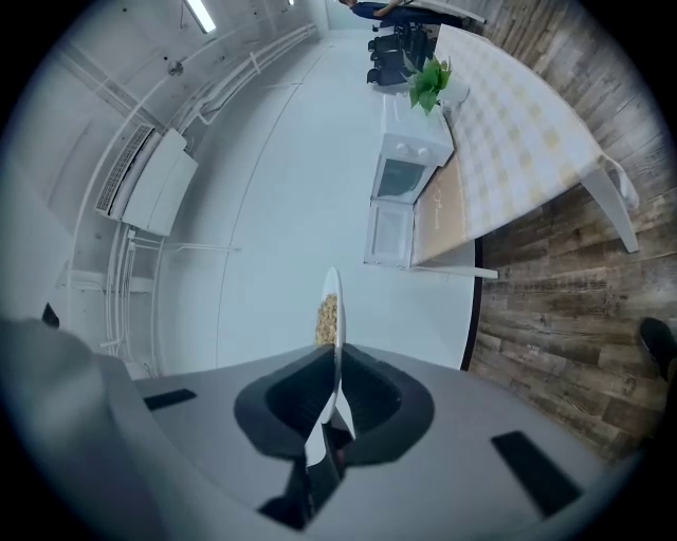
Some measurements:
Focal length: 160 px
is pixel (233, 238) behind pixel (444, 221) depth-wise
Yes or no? Yes.
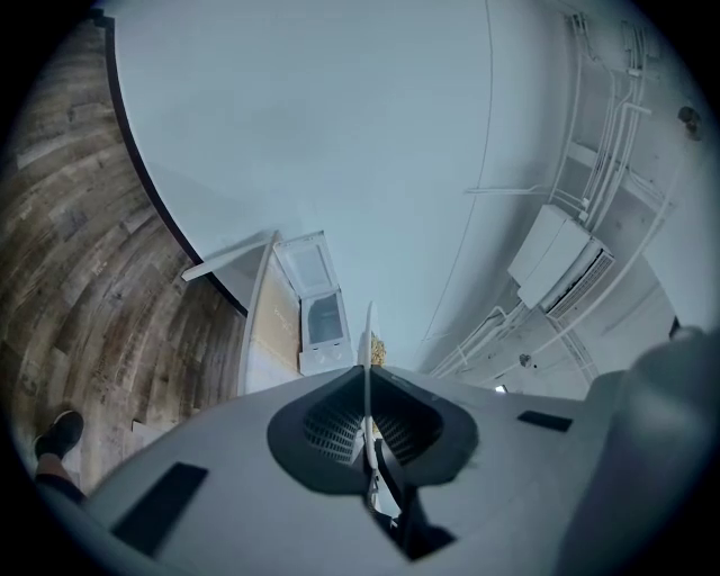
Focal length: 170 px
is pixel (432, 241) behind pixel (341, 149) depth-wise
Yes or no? Yes.
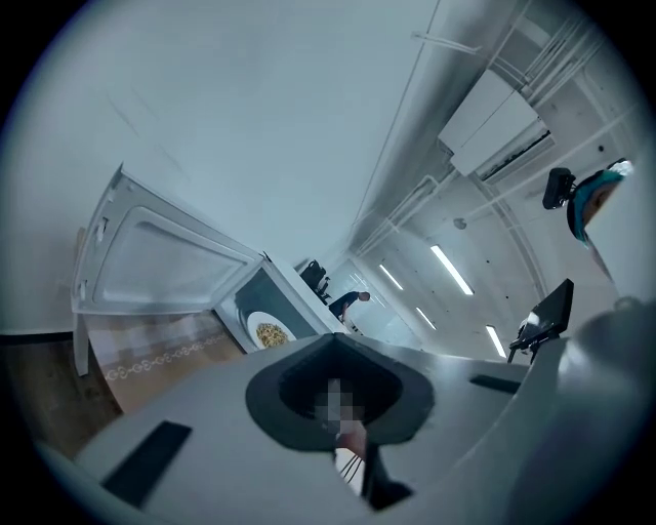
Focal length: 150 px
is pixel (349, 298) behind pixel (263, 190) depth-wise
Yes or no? Yes.
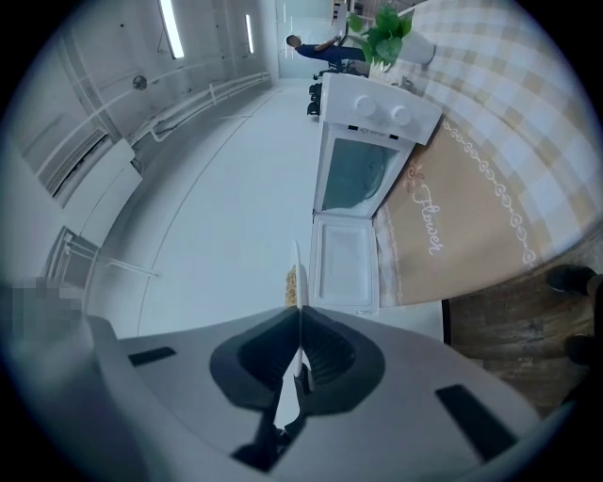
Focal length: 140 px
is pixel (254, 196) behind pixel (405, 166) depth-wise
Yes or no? Yes.
